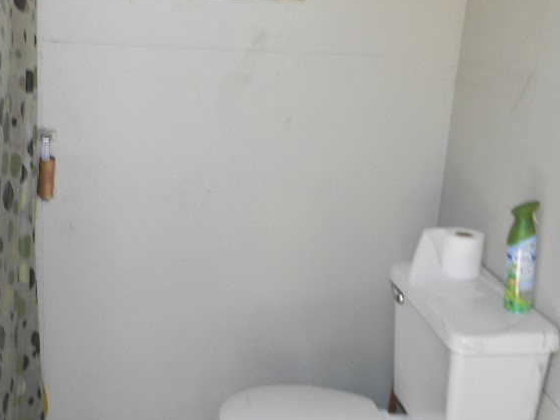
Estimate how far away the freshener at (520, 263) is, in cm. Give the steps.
Endpoints: (524, 202), (518, 313)
Physical span ≈ 24.0 cm
Span in the image = √((524 - 518)² + (313 - 202)²) = 111 px
Focal length ≈ 820 px
Depth = focal length × physical span / span in the image = 820 × 24.0 / 111 = 177.3 cm
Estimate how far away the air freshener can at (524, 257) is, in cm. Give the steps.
Endpoints: (525, 202), (518, 313)
Physical span ≈ 24.1 cm
Span in the image = √((525 - 518)² + (313 - 202)²) = 111 px
Depth = focal length × physical span / span in the image = 820 × 24.1 / 111 = 178.0 cm
